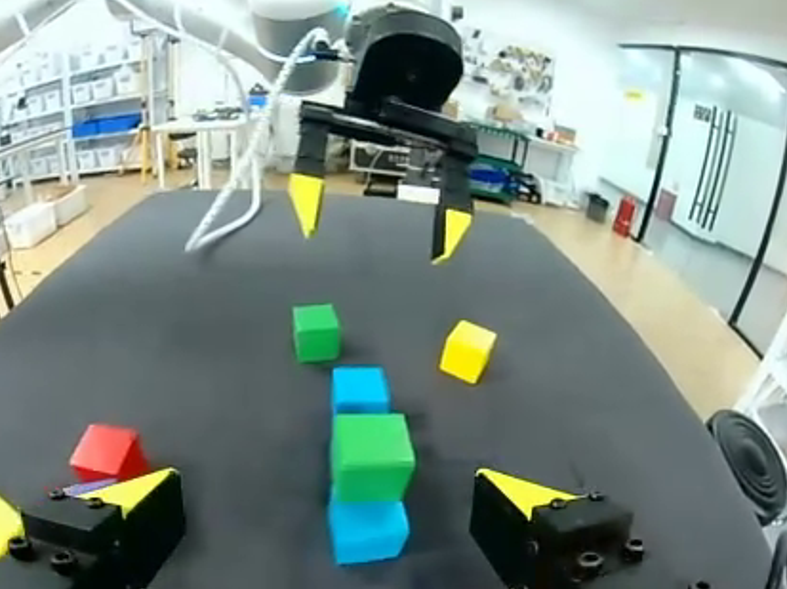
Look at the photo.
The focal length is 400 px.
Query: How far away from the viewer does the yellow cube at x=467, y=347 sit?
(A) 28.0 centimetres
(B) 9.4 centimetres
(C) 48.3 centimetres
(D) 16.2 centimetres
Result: A
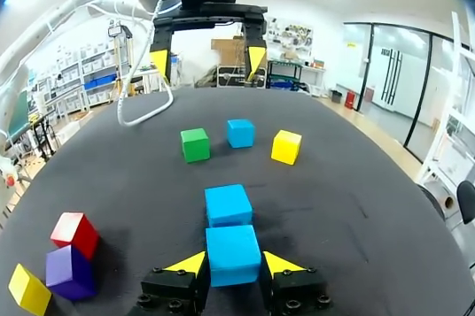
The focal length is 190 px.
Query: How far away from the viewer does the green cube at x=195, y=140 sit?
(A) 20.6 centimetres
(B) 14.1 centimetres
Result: A
